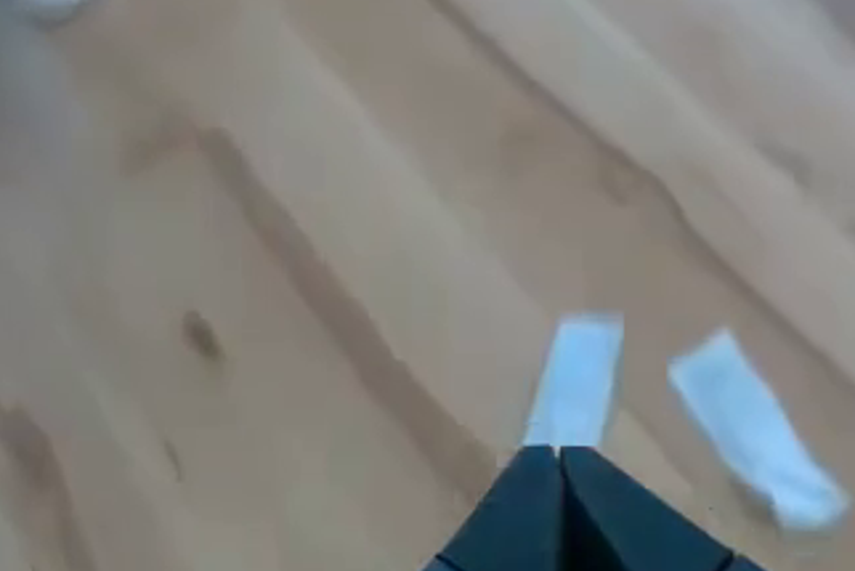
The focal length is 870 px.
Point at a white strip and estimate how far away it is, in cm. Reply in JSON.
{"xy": [574, 378], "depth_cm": 26.5}
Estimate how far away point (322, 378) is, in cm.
27.6
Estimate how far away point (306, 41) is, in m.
0.323
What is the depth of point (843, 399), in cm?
25.2
